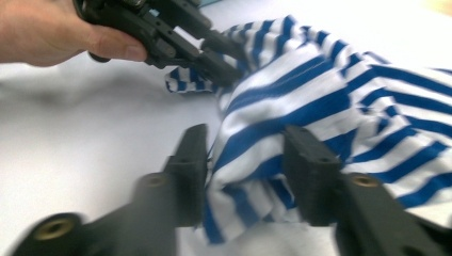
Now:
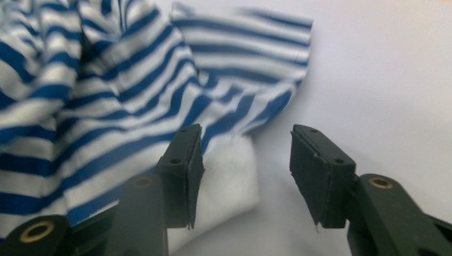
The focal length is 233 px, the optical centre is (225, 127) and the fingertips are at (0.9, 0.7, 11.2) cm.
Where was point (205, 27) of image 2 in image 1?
[406, 81]
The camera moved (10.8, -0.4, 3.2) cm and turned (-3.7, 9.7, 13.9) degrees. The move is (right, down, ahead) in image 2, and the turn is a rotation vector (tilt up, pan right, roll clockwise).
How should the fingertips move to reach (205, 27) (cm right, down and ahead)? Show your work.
Match in image 1: (406, 81)
Lens distortion: small
With the camera's turn undone = (406, 81) rotated by (3.7, -9.7, -13.9) degrees = (337, 36)
Shift in x = 337 - 205 = 132 px
Pixels from centre = 337 - 225 = 112 px
Depth = (focal length × move right - pixels from centre × move ahead) / shift = (233 × 10.8 - 112 × 3.2) / 132 = (2516.4 - 358.4) / 132 = 2158 / 132 = 16.3 cm
Right of the camera = (x - centre x) × depth / focal length = (205 - 225) × 16.3 / 233 = -1.4 cm
Down from the camera = (y - centre y) × depth / focal length = (27 - 127) × 16.3 / 233 = -7.0 cm
From the fingertips = (right, down, depth) - fingertips = (-1.4, -7.0, 16.3) - (0.9, 0.7, 11.2) = (-2.3, -7.7, 5.1) cm
Between the fingers? no
